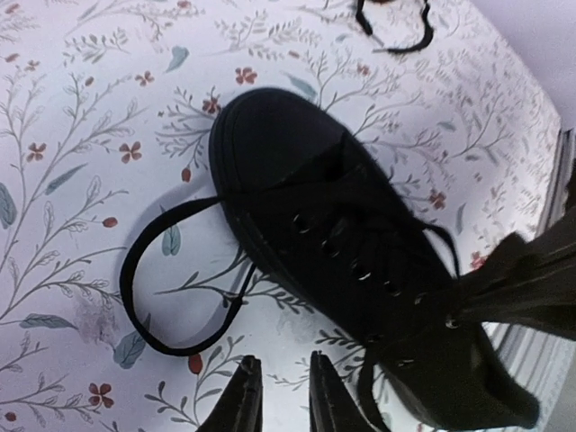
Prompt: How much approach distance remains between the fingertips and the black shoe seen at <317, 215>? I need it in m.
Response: approx. 0.05 meters

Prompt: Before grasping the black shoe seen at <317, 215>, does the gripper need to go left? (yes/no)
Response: no

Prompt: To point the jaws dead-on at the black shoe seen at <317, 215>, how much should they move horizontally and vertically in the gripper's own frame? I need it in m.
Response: 0.01 meters right and 0.03 meters up

